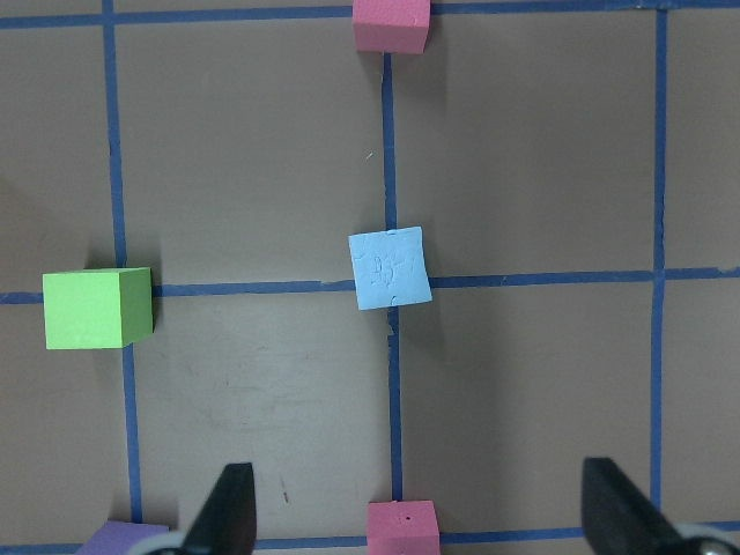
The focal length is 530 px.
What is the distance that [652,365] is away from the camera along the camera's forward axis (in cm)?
48.8

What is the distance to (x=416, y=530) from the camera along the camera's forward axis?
17.80 inches

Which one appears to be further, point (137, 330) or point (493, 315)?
point (493, 315)

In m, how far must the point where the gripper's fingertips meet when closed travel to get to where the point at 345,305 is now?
0.325

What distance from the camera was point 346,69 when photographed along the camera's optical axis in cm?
46.7

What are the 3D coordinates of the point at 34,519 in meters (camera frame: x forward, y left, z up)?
(0.490, 0.315, -0.225)

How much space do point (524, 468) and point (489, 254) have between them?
0.657 ft

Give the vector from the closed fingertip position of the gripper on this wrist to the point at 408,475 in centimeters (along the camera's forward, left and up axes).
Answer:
(33.1, -1.9, -12.5)

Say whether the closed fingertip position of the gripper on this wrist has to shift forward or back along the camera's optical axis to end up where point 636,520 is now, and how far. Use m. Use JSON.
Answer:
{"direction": "back", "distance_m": 0.046}

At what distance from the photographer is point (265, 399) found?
486mm

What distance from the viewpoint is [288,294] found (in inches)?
18.91

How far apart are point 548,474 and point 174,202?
420mm

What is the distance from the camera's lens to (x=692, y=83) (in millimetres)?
471

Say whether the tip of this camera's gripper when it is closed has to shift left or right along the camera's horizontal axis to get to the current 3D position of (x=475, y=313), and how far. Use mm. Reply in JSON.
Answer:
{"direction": "right", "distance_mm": 79}

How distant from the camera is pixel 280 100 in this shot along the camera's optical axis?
1.536 feet

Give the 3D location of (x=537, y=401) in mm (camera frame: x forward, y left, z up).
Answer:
(489, -148, -115)

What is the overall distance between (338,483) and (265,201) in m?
0.265

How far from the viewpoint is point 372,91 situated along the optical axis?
0.469 metres

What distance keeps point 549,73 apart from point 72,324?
44.9 cm

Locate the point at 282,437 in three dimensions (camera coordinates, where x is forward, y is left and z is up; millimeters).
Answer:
(488, 84, -147)

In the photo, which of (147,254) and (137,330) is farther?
(147,254)

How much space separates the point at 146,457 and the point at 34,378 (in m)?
0.123

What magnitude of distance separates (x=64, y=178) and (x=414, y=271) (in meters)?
0.319

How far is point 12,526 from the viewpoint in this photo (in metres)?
0.491
